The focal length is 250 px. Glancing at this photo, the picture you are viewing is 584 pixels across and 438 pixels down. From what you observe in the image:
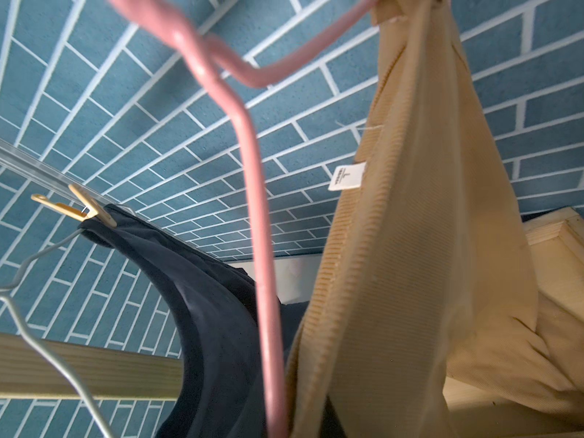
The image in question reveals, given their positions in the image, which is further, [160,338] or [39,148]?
[160,338]

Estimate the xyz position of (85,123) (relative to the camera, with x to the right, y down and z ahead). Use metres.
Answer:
(-0.333, -0.142, 0.387)

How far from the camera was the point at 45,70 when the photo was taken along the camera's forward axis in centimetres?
31.7

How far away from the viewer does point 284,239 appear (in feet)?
1.995

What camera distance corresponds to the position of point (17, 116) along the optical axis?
1.318 ft

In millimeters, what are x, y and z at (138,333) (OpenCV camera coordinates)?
(-416, 289, 637)

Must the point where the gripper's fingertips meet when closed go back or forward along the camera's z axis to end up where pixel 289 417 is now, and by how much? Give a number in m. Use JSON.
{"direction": "back", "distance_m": 0.027}

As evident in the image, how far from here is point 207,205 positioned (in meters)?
0.541

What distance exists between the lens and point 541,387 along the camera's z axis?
30.9 cm

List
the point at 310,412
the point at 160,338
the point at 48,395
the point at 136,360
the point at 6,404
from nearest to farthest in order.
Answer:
the point at 310,412 < the point at 48,395 < the point at 136,360 < the point at 6,404 < the point at 160,338

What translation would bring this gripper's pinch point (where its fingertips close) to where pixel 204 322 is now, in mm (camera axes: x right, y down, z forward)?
(-79, 37, 131)

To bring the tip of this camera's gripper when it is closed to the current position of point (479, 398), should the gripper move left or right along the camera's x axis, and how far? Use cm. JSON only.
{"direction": "right", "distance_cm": 25.7}

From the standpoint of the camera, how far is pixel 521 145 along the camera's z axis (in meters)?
0.297

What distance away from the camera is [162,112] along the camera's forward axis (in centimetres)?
34.4

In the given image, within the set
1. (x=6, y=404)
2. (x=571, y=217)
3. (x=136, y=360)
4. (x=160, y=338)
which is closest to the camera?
(x=136, y=360)

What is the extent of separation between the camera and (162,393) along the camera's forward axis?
0.305m

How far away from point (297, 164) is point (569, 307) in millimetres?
406

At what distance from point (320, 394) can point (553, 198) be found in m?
0.453

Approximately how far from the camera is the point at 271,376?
0.225 feet

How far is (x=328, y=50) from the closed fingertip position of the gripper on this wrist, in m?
0.264

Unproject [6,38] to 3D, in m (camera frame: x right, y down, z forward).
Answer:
(-0.343, -0.200, 0.288)

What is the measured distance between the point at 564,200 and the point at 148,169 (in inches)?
25.79

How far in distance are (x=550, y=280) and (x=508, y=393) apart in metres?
0.159

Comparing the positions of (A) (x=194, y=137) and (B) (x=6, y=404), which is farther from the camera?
(B) (x=6, y=404)

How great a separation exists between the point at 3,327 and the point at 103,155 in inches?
14.47

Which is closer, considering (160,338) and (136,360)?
(136,360)

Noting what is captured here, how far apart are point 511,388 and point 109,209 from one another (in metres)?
0.556
